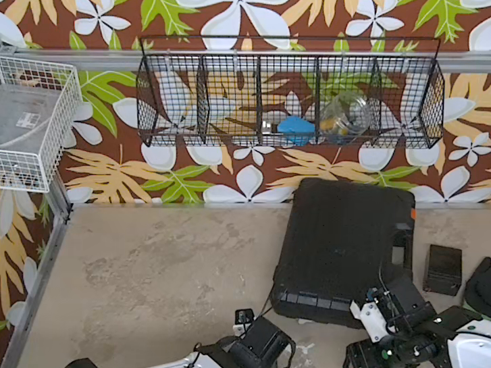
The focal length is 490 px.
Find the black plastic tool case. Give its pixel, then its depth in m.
(344, 242), 1.066 m
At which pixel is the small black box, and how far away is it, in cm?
(444, 275), 104.6 cm
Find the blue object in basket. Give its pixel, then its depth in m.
(297, 131), 0.949 m
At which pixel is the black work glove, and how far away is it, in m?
(489, 290), 1.057 m
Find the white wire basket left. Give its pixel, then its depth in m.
(10, 123), 0.873 m
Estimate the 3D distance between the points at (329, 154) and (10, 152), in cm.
66.6
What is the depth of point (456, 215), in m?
1.219
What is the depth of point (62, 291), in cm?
108.5
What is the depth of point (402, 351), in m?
0.733
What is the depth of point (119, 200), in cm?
126.2
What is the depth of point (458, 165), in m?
1.173
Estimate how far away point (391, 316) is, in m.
0.728
